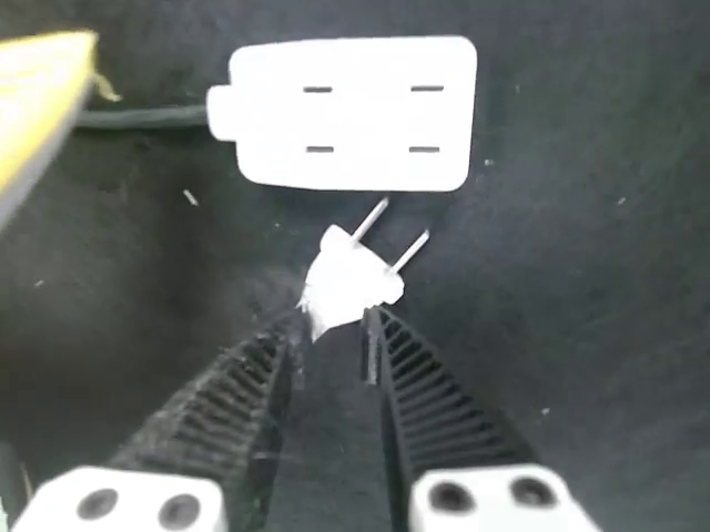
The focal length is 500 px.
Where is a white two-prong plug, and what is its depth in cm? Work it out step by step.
Pixel: (352, 284)
Endpoints: (341, 227), (379, 304)
Apparent size = √((379 - 341)² + (304 - 227)²) = 86 px
Physical size ≈ 2.3 cm
Depth = focal length × physical size / apparent size = 500 × 2.3 / 86 = 13.4 cm
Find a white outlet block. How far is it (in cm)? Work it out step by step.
Pixel: (355, 110)
Endpoints: (206, 113), (473, 113)
Apparent size = 473 - 206 = 267 px
Physical size ≈ 5.7 cm
Depth = focal length × physical size / apparent size = 500 × 5.7 / 267 = 10.7 cm
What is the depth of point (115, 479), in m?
0.076
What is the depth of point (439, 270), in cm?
13.3
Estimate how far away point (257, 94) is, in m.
0.107
